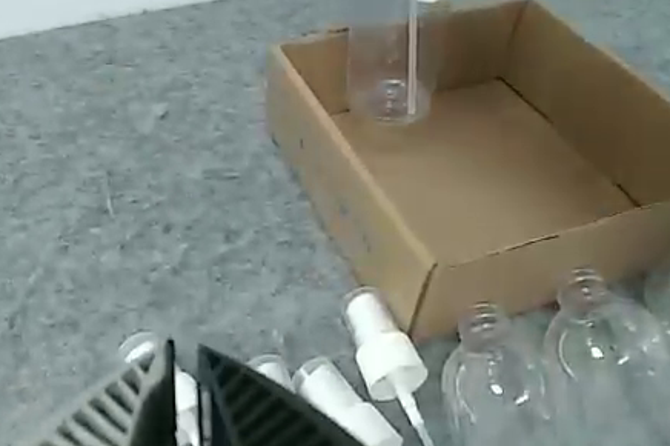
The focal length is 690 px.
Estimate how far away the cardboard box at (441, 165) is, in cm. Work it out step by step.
Physical size ≈ 18.3 cm
Opposite edges: (313, 203), (667, 100)
Size in the image = √((667 - 313)² + (203 - 100)²) = 369 px
Distance from the camera = focal length · physical size / size in the image = 690 · 18.3 / 369 = 34.2 cm
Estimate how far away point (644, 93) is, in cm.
35.7
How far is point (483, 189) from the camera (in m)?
0.388
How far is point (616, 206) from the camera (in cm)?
37.3
